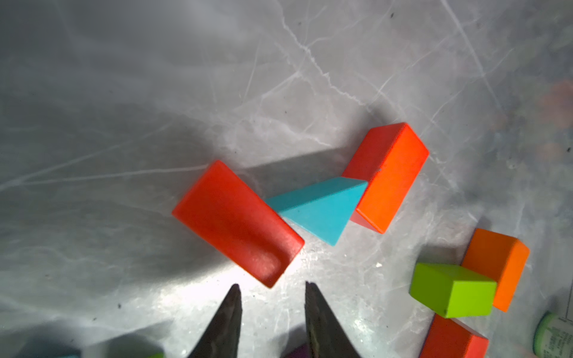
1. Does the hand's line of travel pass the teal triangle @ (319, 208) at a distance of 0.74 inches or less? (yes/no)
No.
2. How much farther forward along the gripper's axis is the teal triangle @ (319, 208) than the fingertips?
Estimated 1.0 inches.
